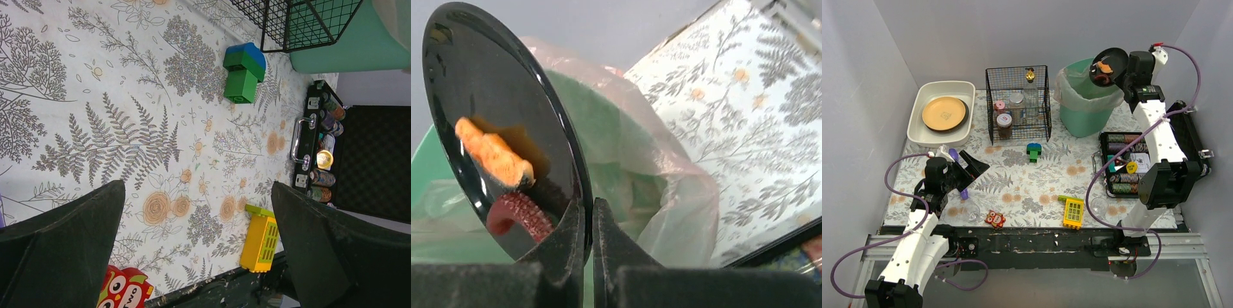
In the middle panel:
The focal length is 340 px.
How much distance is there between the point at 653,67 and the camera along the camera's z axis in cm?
50.6

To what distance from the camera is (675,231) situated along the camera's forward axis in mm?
180

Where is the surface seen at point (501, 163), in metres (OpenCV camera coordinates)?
(-0.060, 0.005, 0.173)

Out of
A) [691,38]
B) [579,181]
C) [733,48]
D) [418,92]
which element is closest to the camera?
[579,181]

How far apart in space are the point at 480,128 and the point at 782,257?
312 millimetres

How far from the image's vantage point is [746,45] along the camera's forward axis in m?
0.460

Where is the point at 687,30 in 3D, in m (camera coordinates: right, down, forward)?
(0.102, -0.178, 0.500)

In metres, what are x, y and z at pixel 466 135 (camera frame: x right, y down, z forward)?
(-0.086, -0.010, 0.189)

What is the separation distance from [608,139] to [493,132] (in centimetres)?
8.2

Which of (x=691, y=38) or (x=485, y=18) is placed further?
(x=691, y=38)

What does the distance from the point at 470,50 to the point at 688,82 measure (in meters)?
0.362

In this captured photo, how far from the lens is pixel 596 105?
0.224 m

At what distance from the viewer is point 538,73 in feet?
0.391

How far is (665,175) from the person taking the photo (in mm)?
183

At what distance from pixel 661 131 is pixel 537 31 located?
0.243 m

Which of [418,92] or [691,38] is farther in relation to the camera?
[691,38]

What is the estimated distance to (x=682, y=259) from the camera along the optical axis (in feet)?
0.613

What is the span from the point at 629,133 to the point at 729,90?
29.2cm

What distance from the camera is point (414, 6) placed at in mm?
276

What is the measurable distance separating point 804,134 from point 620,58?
254 millimetres

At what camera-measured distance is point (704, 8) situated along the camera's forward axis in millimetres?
498

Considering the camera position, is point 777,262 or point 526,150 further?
point 777,262

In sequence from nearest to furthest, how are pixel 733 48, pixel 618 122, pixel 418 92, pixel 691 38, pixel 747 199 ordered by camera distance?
pixel 618 122, pixel 418 92, pixel 747 199, pixel 733 48, pixel 691 38
